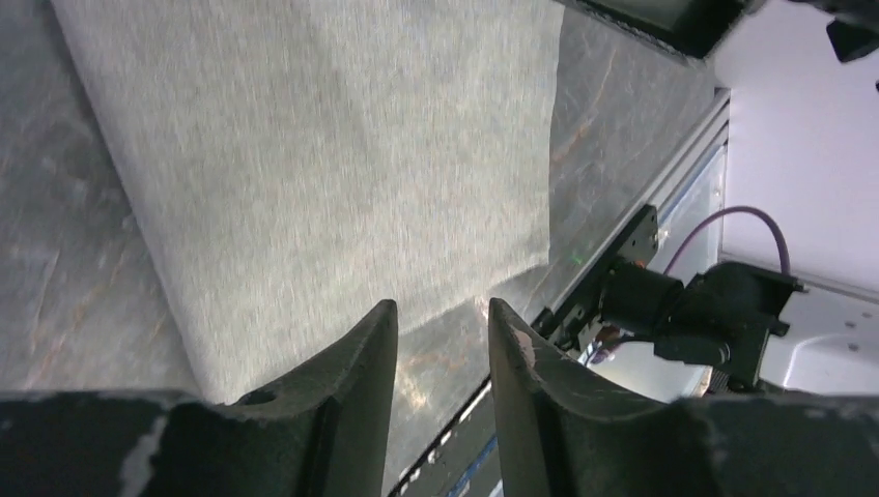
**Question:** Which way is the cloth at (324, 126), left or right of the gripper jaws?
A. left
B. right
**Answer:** A.

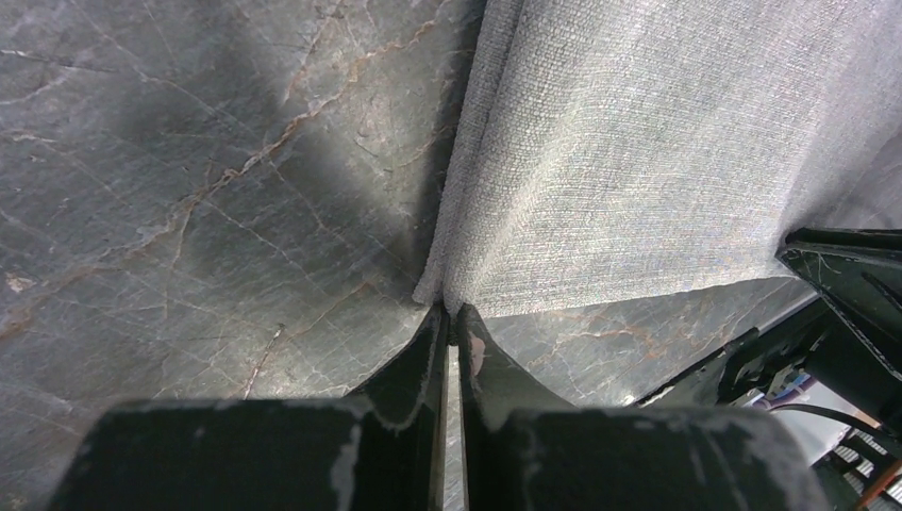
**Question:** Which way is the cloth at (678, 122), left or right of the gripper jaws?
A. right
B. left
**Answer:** A.

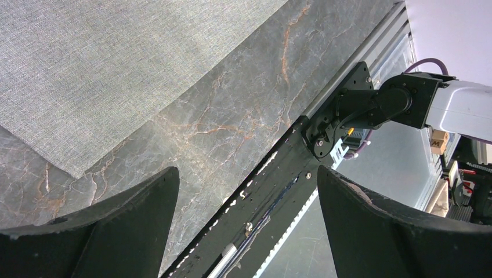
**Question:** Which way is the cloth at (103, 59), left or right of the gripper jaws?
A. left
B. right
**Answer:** A.

